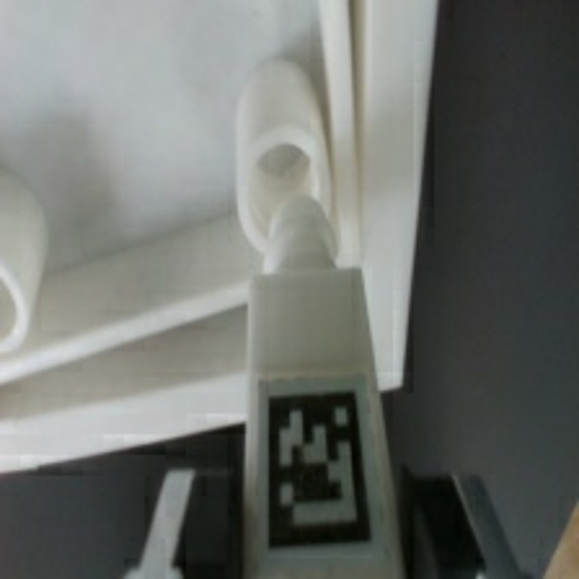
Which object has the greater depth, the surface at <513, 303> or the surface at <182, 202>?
The more distant is the surface at <513, 303>.

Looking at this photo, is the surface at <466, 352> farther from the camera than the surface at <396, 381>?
Yes.

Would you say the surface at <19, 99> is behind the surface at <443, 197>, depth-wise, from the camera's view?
No.

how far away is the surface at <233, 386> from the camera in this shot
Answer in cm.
I'd estimate 18.0 cm.

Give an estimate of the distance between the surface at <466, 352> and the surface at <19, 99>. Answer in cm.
That's roughly 22.5 cm.

